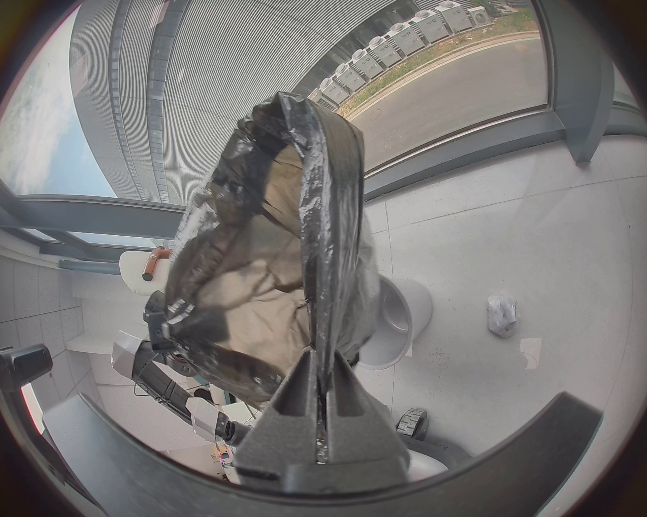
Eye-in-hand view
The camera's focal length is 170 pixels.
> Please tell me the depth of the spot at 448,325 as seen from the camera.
39.5 centimetres
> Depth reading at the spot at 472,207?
35.9 centimetres
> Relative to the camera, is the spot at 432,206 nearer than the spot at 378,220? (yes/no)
yes
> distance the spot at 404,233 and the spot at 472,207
21.3 centimetres
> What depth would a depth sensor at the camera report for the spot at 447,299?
40.5 centimetres
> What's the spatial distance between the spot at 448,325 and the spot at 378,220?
39.9 centimetres
